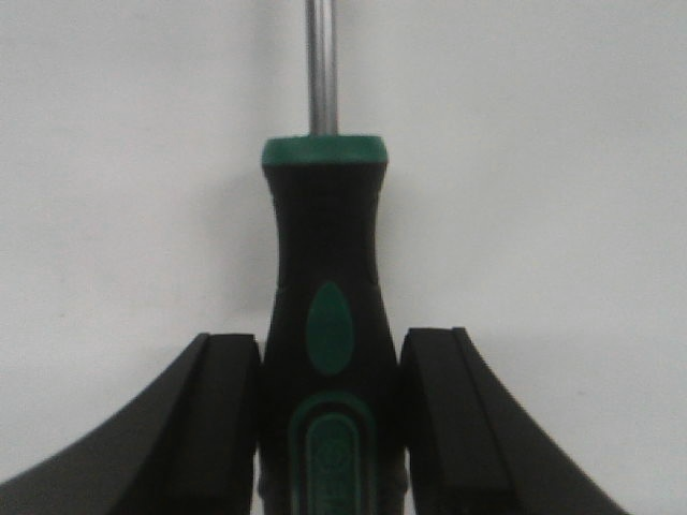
Determine whether point (191, 137) or point (370, 201) is closer to the camera.
(1) point (370, 201)
(2) point (191, 137)
1
Compare the depth of point (272, 488) and point (208, 16). Which is farther?
(1) point (272, 488)
(2) point (208, 16)
2
What depth does the camera see point (316, 159) at?
(1) 5.1 centimeters
(2) 9.7 centimeters
2
What's the camera's distance to point (423, 430)?
(1) 8.4 centimeters
(2) 5.7 centimeters
(3) 3.9 centimeters
1
Could you estimate how far point (323, 19) is from the camera?
(1) 8.4 centimeters
(2) 17.5 centimeters
(3) 12.1 centimeters
(4) 25.3 centimeters
3
Say how far point (272, 488) is from point (316, 159).
(1) 13.2 centimeters
(2) 6.1 centimeters
(3) 2.8 centimeters
2
How far off is point (191, 137) from point (208, 16)?
(1) 1.6 centimeters
(2) 3.0 centimeters
2
